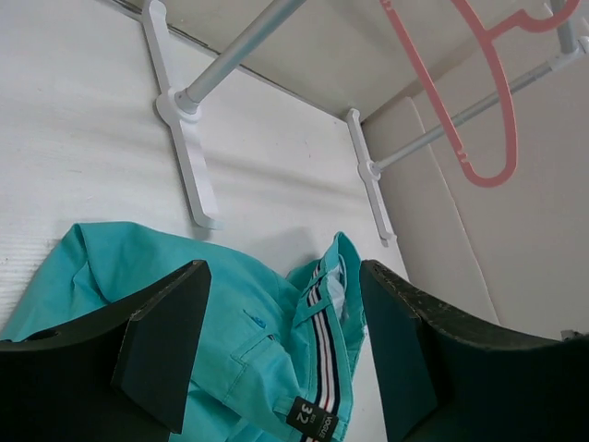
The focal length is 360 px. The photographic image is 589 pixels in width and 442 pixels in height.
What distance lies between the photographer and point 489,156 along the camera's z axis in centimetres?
81.8

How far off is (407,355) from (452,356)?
27 millimetres

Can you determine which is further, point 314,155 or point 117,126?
point 314,155

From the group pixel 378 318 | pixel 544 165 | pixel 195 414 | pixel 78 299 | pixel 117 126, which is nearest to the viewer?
pixel 378 318

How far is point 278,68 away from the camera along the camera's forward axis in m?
0.766

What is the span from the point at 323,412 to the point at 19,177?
345 millimetres

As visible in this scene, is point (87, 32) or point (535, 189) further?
point (535, 189)

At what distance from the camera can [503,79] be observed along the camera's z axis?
53.1cm

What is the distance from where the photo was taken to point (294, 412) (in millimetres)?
259

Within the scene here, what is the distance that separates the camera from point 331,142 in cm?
84.2

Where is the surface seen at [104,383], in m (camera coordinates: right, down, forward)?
(-0.037, 0.032, 0.070)

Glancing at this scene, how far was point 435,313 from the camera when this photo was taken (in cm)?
8.7

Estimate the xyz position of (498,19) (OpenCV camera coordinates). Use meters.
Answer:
(0.453, -0.447, 0.799)

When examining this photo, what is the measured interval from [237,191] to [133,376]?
47.9 cm

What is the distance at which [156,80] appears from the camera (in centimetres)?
51.8

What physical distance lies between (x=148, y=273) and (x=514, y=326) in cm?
75.9

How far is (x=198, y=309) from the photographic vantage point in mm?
133

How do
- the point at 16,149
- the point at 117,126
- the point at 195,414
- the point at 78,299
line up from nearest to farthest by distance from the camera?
the point at 195,414, the point at 78,299, the point at 16,149, the point at 117,126

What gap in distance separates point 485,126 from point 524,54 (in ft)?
0.545

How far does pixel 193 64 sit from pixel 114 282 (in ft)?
1.323

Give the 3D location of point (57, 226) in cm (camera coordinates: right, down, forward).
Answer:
(-23.0, 0.5, 34.9)

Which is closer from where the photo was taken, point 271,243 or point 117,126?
point 117,126

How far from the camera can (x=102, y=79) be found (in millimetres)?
453
